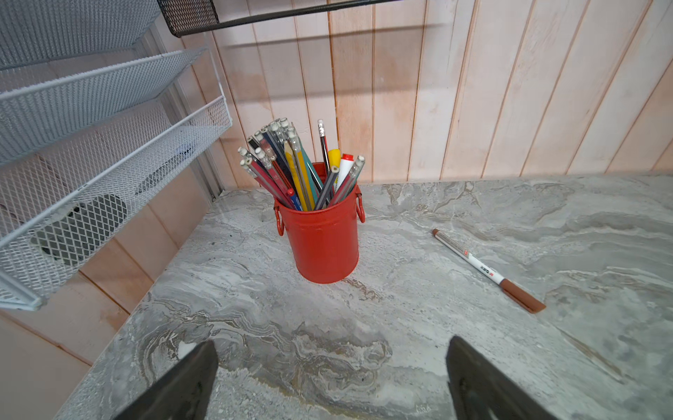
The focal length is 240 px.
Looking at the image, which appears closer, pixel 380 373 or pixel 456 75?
pixel 380 373

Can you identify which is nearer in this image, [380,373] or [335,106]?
[380,373]

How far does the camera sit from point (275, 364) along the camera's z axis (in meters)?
0.241

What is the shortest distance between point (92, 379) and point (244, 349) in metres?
0.163

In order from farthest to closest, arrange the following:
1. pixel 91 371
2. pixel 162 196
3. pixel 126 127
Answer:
pixel 162 196
pixel 126 127
pixel 91 371

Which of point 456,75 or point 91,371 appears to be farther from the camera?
point 456,75

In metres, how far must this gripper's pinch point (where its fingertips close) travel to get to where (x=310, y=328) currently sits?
0.184

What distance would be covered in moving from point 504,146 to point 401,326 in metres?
0.372

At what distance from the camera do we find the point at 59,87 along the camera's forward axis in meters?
0.175

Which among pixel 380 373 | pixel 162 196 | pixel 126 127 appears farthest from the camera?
pixel 162 196

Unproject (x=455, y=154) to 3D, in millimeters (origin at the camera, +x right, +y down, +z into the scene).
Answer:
(235, -106, 443)

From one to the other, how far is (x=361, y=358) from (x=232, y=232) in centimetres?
27.6

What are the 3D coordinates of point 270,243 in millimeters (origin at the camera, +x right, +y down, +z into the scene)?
(-94, 42, 369)

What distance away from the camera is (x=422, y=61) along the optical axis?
36.9 centimetres

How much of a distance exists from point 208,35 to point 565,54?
54.1 centimetres

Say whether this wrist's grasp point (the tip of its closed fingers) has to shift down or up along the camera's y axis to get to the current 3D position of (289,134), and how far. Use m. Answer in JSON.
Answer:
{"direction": "up", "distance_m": 0.113}

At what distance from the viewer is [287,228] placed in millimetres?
268

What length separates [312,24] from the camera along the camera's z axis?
35.8 cm

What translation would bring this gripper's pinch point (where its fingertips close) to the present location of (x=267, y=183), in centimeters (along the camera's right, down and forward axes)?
(-5.9, -7.7, 12.6)

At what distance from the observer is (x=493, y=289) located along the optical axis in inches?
10.74

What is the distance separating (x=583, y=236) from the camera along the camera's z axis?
31.2 centimetres

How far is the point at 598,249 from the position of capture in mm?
295

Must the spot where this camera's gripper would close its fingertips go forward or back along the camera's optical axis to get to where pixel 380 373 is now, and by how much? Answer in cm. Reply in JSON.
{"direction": "forward", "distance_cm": 12.9}

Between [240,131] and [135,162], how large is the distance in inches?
9.42

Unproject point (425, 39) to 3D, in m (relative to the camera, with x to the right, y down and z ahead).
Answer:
(0.142, -0.247, 0.353)

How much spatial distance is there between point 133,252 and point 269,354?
11.00 inches

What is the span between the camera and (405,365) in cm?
22.7
